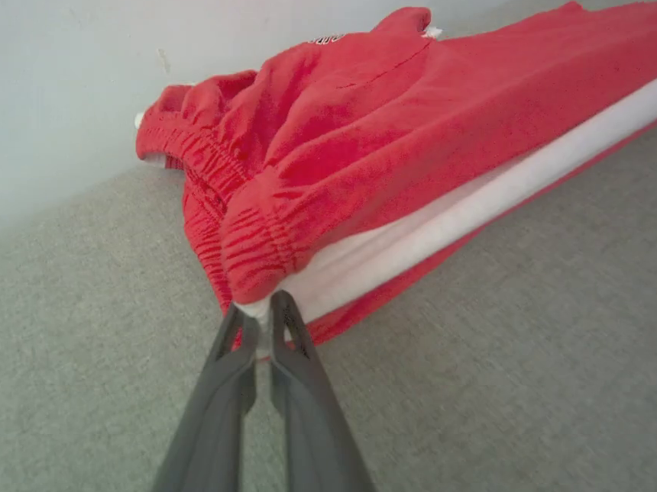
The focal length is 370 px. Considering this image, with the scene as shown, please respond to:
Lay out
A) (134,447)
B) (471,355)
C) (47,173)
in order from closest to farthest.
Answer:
1. (134,447)
2. (471,355)
3. (47,173)

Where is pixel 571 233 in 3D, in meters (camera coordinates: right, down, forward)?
(0.104, -0.005, 0.177)

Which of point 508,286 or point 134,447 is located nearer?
point 134,447

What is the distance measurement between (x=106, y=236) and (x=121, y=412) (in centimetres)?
10.0

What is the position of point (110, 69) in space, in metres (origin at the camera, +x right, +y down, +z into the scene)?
(-0.185, -0.152, 0.304)

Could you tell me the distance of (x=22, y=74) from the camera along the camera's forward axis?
0.266 metres

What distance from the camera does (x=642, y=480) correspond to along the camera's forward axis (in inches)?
4.45

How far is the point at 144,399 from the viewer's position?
125 millimetres

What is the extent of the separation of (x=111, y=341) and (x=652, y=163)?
0.273 meters

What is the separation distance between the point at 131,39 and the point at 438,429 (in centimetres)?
35.5

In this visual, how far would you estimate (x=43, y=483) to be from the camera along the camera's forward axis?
0.344 feet

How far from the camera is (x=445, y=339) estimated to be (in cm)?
14.2

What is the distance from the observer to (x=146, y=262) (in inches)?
6.69

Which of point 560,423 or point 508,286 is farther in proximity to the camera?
point 508,286

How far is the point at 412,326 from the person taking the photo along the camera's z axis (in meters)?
0.146

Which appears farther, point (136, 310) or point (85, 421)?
point (136, 310)

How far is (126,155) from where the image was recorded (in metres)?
0.360

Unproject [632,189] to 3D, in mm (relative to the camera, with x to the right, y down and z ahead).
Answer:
(143, -26, 195)

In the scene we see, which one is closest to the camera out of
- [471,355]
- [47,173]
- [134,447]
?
[134,447]

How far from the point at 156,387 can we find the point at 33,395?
50 mm

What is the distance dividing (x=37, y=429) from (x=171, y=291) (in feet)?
0.236

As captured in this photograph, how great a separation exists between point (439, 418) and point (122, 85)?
1.163 feet

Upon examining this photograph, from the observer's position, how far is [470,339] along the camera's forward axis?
14.2 centimetres
